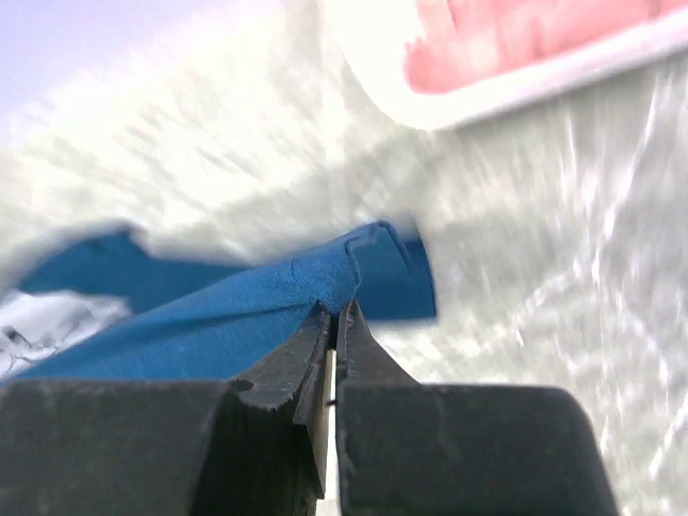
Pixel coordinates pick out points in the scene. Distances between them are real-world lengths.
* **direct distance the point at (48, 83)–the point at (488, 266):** 54.4 cm.
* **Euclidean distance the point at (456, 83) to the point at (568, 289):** 21.8 cm.
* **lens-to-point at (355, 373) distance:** 8.2 cm.
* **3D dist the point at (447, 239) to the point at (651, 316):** 19.2 cm.
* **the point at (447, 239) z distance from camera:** 41.9 cm.
